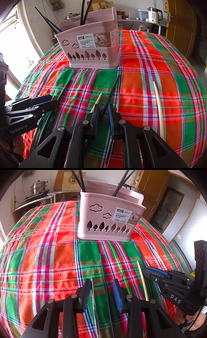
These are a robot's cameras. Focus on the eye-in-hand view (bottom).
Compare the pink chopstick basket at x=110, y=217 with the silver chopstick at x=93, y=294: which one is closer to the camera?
The silver chopstick.
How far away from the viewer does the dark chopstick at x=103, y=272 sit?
About 14.0 centimeters.
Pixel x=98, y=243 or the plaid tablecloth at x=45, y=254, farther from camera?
Pixel x=98, y=243.
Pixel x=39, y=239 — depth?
About 14.7 centimeters.
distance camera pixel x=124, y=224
About 16.8 centimeters.
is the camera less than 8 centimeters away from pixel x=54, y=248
No.
